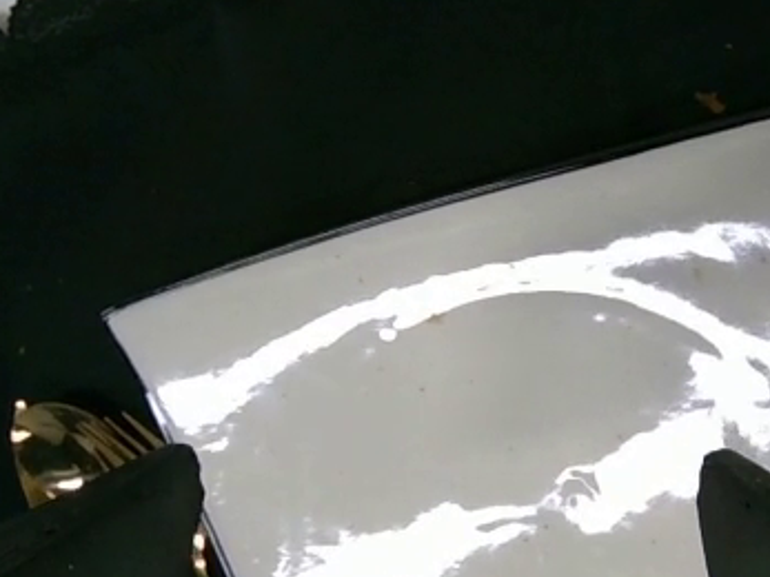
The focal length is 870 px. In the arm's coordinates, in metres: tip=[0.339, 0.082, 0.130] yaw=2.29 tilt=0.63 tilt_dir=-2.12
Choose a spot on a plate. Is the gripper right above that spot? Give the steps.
Plate: at (527, 407)
Spot straight below the gripper: (537, 329)
Offset right in the picture ≈ -0.002 m
Offset up in the picture ≈ -0.024 m
Picture right, in the arm's axes = (cos(yaw), sin(yaw)) = (cos(2.29), sin(2.29)) = (-0.659, 0.752)
Picture up, in the arm's axes = (-sin(yaw), cos(yaw)) = (-0.752, -0.659)
Move = offset right × picture right + offset up × picture up = -0.002 × (-0.659, 0.752) + (-0.024) × (-0.752, -0.659) = (0.019, 0.014) m
Goal = tip + move = (0.339, 0.082) + (0.019, 0.014) = (0.358, 0.096) m
Distance to move = √(0.019² + 0.014²) = 0.024 m
Lined up (within 0.02 m)? 0.024 ≥ 0.02, so no
